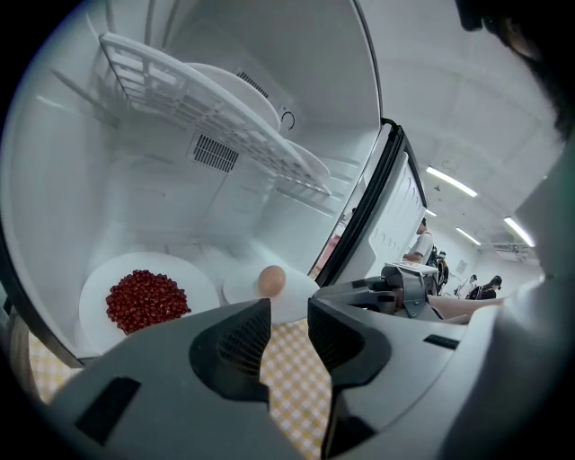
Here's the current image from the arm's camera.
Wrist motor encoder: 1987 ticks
Question: Who's farther from the camera here, the surface at (390, 249) or the white plate seen at (240, 287)? Answer in JSON.
Answer: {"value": "surface at (390, 249)"}

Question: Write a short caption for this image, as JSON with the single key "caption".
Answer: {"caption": "A gripper in front of an open white compartment with food-like items on plates"}

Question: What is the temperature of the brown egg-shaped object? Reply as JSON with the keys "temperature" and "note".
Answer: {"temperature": null, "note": "The temperature can't be told from a photo."}

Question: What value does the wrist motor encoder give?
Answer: 1987 ticks

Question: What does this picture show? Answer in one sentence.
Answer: A gripper reaches toward an open white fridge-like compartment holding a plate of small dark red beads or beans and a plate with a brown egg-like object, with more white dishes on a rack above.

